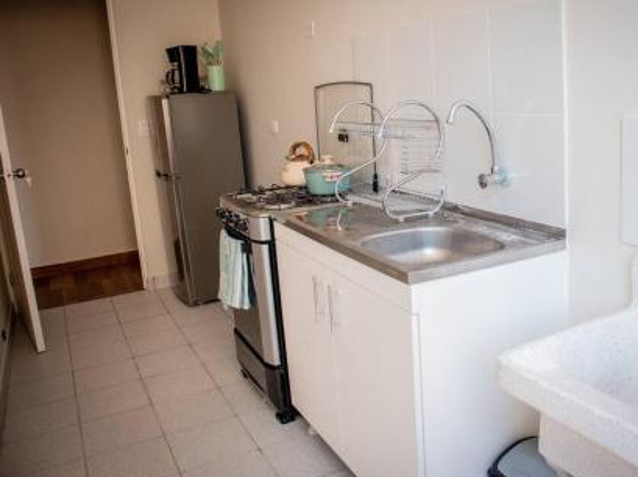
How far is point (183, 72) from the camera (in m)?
4.195
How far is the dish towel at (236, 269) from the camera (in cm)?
279.9
